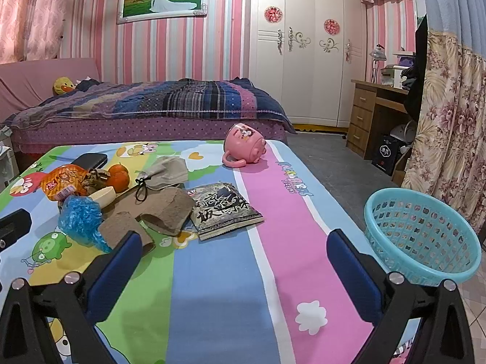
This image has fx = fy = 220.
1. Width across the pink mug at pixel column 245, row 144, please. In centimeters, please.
Roughly 9 centimeters.
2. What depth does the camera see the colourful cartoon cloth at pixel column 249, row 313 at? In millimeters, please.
I'd say 179 millimeters.
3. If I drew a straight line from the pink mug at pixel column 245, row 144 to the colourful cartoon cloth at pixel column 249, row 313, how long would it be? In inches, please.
That's roughly 13 inches.
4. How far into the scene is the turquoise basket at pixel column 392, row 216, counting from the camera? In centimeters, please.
Estimated at 36 centimeters.
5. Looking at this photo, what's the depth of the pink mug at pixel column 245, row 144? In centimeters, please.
Looks like 46 centimeters.
